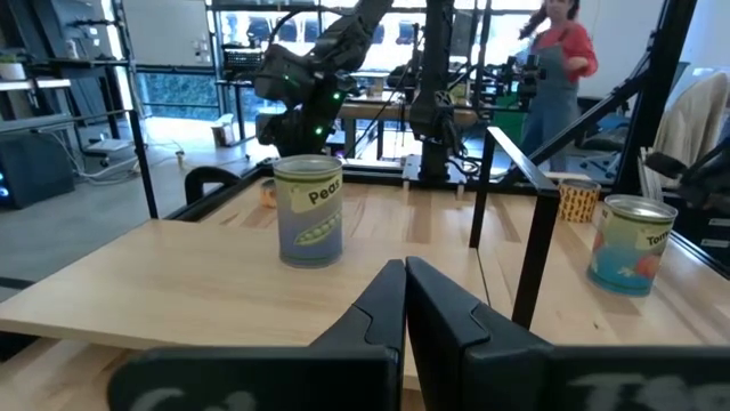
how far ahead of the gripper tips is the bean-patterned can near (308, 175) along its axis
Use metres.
0.224
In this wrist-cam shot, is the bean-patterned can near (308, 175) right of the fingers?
Nope.
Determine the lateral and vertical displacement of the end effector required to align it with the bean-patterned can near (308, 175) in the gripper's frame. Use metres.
0.065 left and 0.028 down
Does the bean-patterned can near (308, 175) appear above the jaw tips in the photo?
Yep.
